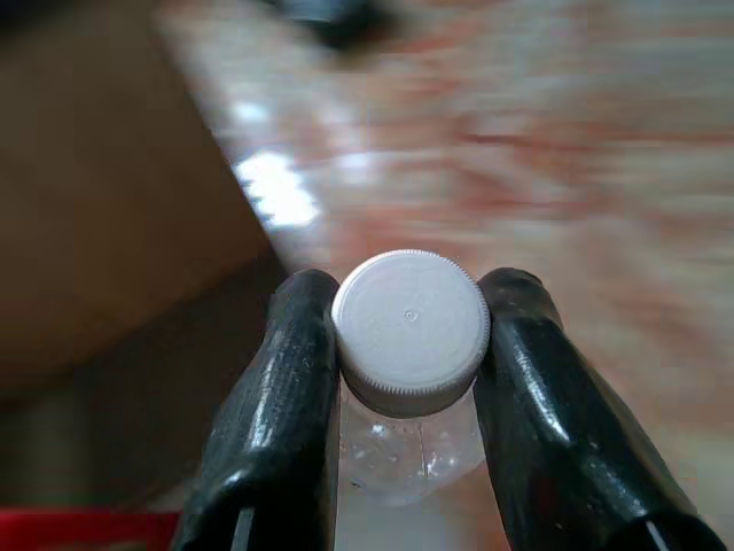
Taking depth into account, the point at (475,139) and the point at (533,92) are 6 centimeters apart.
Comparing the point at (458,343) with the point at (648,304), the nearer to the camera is the point at (458,343).
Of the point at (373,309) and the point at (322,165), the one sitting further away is the point at (322,165).
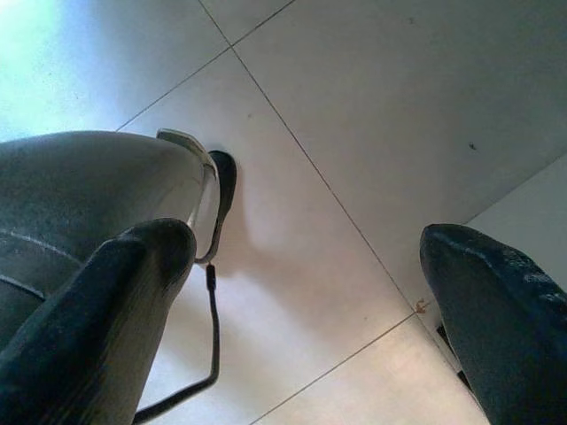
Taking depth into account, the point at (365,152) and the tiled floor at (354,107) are 8 centimeters apart.
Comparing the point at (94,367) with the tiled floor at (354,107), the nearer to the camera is the point at (94,367).
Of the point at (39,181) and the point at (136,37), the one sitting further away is the point at (136,37).
